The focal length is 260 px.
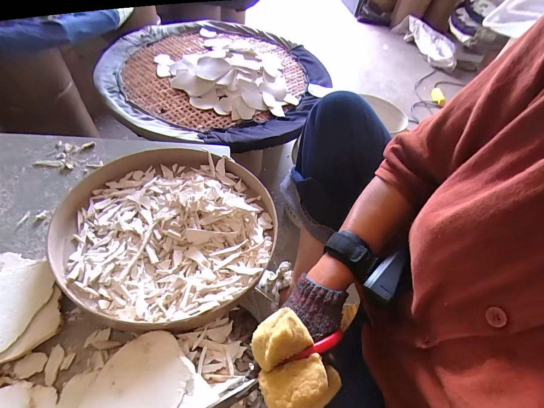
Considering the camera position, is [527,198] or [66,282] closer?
[527,198]

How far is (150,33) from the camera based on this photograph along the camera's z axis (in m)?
1.208

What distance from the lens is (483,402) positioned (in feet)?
0.560

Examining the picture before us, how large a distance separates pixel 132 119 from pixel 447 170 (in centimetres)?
85.6

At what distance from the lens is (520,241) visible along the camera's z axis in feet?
0.541

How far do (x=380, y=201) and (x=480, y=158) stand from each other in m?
0.114

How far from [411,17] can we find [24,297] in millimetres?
2511

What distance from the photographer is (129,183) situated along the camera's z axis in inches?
17.56

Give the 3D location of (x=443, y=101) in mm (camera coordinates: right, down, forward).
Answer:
(1042, -625, 1600)

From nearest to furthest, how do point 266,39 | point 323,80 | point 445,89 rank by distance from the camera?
point 323,80, point 266,39, point 445,89

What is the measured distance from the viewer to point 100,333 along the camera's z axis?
1.054 feet

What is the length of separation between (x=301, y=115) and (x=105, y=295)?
772mm

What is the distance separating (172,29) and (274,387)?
1.483m

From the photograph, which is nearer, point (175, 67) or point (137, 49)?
point (175, 67)

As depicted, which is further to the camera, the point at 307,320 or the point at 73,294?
the point at 73,294

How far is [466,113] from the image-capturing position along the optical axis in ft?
0.778

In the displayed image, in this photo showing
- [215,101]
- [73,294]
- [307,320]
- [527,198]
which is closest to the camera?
[527,198]

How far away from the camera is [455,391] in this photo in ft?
0.632

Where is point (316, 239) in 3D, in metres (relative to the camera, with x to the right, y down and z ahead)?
(0.074, 0.059, 0.441)

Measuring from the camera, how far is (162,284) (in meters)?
0.353

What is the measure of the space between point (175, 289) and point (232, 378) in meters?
0.127

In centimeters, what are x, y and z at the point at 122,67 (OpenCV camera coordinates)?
(-58.1, -53.1, 102.1)

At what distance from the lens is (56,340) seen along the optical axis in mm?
309
